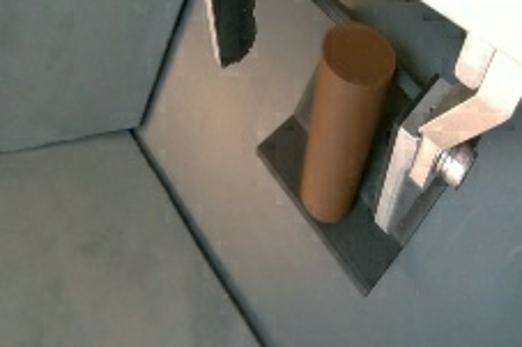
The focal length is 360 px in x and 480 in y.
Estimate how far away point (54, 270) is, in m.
0.36
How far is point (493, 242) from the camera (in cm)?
23.7
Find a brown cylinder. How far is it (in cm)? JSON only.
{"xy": [357, 67], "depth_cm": 18.7}
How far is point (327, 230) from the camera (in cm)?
26.4
